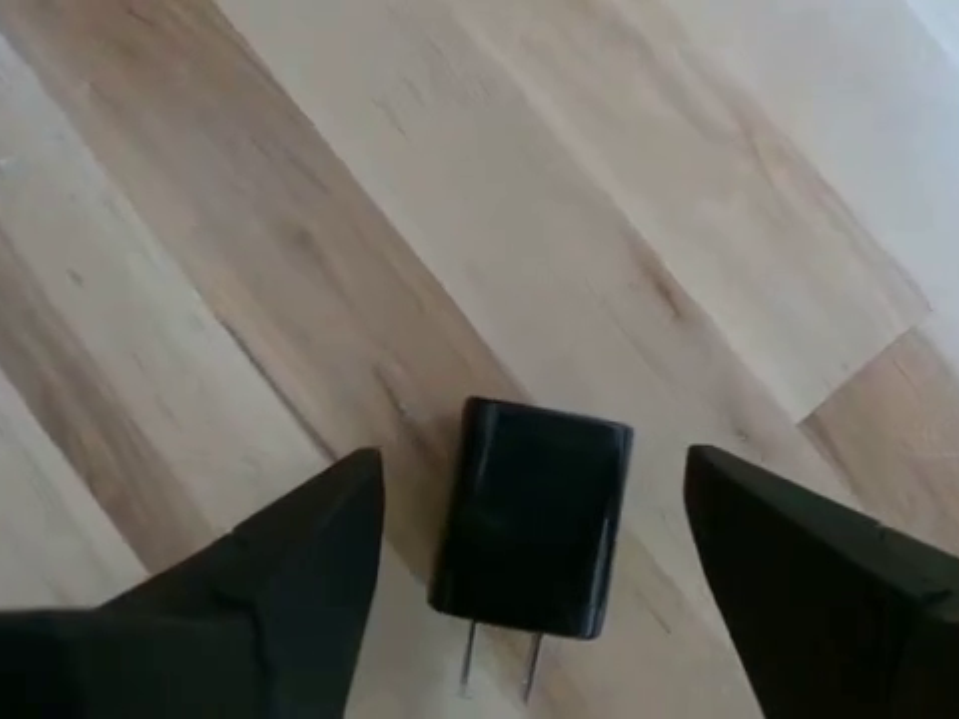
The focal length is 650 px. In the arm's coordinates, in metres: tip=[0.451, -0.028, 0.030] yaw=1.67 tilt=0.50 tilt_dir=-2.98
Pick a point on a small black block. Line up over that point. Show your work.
Small black block: pixel (534, 520)
Going straight down, the gripper lands at: (550, 471)
Offset right in the image ≈ -0.003 m
Offset up in the image ≈ -0.009 m
Image right, in the arm's axes = (cos(yaw), sin(yaw)) = (cos(1.67), sin(1.67)) = (-0.099, 0.995)
Image up, in the arm's axes = (-sin(yaw), cos(yaw)) = (-0.995, -0.099)
Move = offset right × image right + offset up × image up = -0.003 × (-0.099, 0.995) + (-0.009) × (-0.995, -0.099) = (0.009, -0.002) m
New position = tip + move = (0.451, -0.028) + (0.009, -0.002) = (0.460, -0.030) m
Length of the move = √(0.009² + (-0.002)²) = 0.009 m
Already lined up (within 0.02 m)? 0.009 < 0.02, so yes
